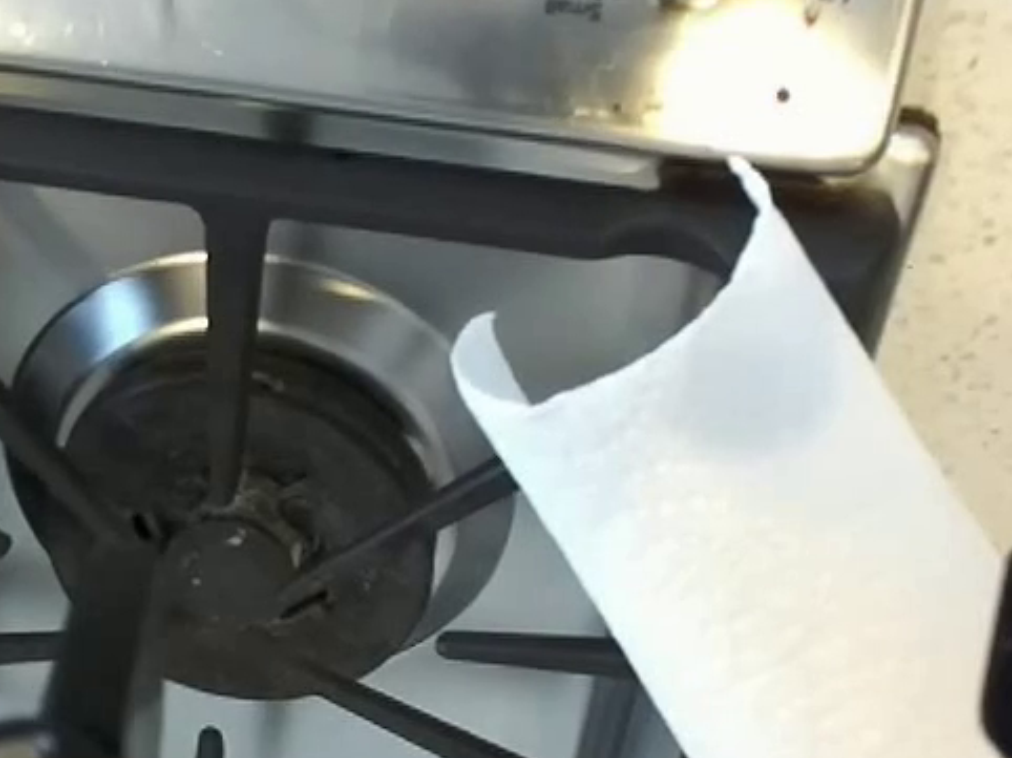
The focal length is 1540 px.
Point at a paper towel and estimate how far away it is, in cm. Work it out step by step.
Location: (813, 624)
Edge pixels: (678, 743), (993, 546)
Size in the image = √((993 - 678)² + (743 - 546)²) = 372 px
Physical size ≈ 8.1 cm
Distance = focal length · physical size / size in the image = 1540 · 8.1 / 372 = 33.5 cm
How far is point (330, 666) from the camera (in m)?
0.464
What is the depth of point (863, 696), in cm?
33.9
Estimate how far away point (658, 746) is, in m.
0.429
